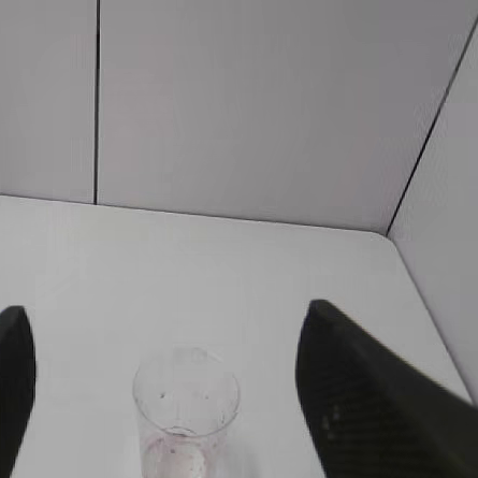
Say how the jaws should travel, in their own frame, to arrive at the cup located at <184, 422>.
Right 1.5 centimetres, down 23.8 centimetres, forward 22.6 centimetres
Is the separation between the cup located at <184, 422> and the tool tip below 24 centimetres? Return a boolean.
False
